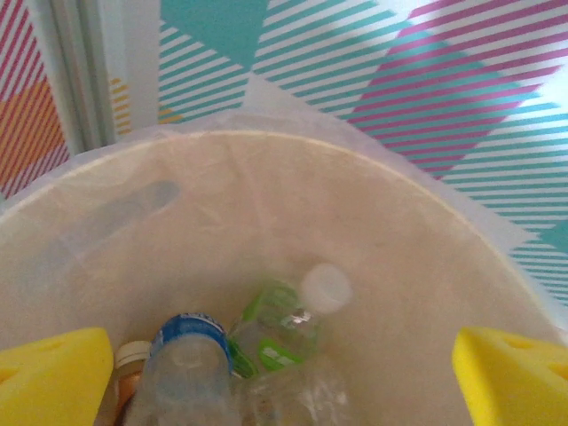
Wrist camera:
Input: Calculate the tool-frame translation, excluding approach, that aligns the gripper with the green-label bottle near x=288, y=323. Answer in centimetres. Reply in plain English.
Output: To line the gripper up with the green-label bottle near x=288, y=323 in its own frame, it should move 0.7 cm to the right and 12.8 cm down.
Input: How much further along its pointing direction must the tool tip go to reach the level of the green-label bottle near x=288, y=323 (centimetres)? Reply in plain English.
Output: The gripper's remaining advance to be level with the green-label bottle near x=288, y=323 is 14.3 cm.
